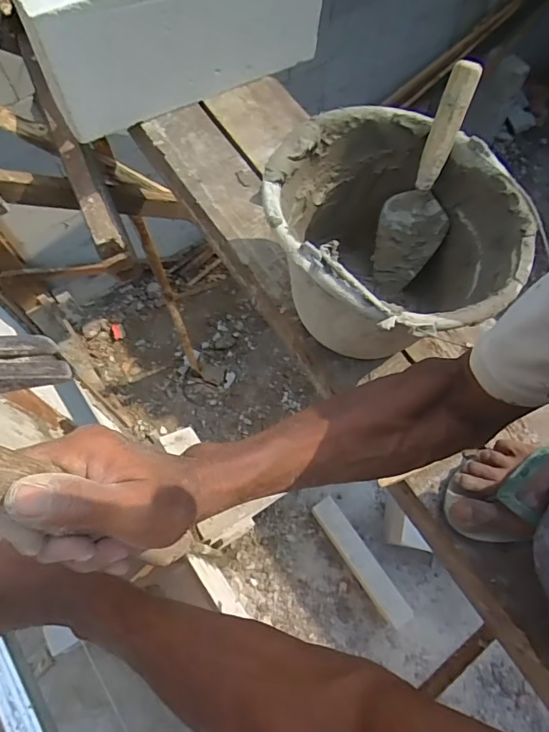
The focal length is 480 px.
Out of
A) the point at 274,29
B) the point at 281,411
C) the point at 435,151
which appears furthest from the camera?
the point at 281,411

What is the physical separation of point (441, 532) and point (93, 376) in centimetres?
250.1

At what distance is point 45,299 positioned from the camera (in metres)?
2.656

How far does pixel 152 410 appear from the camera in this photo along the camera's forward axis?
2681 millimetres

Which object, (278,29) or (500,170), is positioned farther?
(278,29)

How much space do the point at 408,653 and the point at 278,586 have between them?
27.11 inches

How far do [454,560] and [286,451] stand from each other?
37.9 cm

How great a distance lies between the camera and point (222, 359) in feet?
9.180

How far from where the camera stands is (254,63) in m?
0.829

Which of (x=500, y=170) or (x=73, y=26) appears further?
(x=73, y=26)

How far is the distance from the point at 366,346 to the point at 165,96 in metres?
0.550

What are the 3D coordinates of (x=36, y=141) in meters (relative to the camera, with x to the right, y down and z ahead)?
(-0.577, -0.544, 1.151)

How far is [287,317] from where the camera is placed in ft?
2.249

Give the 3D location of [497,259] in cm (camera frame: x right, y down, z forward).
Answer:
(24.4, -11.7, 52.1)

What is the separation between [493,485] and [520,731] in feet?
7.793

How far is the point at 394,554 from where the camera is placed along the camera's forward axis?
93.71 inches

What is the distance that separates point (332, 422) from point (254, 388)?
2.355 meters

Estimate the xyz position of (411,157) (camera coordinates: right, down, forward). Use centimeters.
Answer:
(17.0, -26.0, 59.3)

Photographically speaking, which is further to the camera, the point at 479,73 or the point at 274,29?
the point at 274,29

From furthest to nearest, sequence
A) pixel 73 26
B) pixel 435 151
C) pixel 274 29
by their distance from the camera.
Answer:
pixel 274 29
pixel 73 26
pixel 435 151

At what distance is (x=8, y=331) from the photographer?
1141 millimetres

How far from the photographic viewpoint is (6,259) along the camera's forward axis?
2.331m

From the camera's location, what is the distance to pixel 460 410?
390mm
